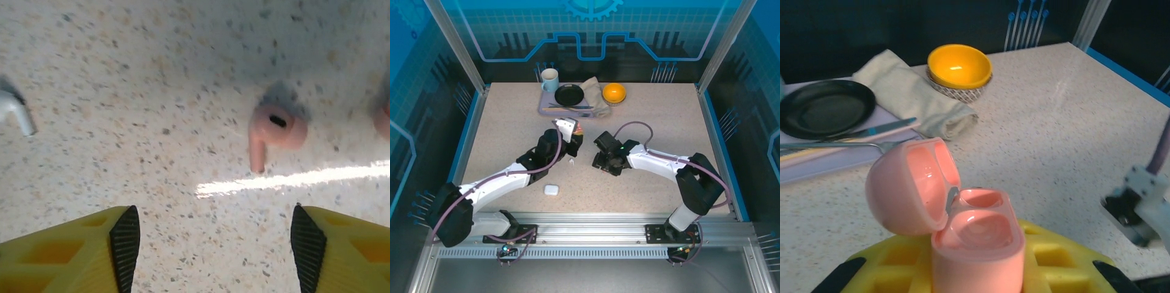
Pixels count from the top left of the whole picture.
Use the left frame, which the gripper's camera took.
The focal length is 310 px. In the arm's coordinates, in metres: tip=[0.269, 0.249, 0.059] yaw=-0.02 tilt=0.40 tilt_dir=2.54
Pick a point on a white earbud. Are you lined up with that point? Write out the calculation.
White earbud: at (6, 108)
Where the gripper would land: (249, 162)
Offset right in the picture: about -0.137 m
Offset up in the picture: about 0.016 m
Picture right, in the arm's axes = (cos(yaw), sin(yaw)) = (cos(-0.02), sin(-0.02)) = (1.000, -0.020)
Picture up, in the arm's axes = (-sin(yaw), cos(yaw)) = (0.020, 1.000)
Move = offset right * picture right + offset up * picture up = -0.137 * (1.000, -0.020) + 0.016 * (0.020, 1.000) = (-0.137, 0.019) m
New position = tip + move = (0.269, 0.249) + (-0.137, 0.019) = (0.132, 0.268) m
Distance to move = sqrt((-0.137)^2 + 0.019^2) = 0.138 m
Lined up (within 0.02 m)? 0.138 >= 0.02, so no
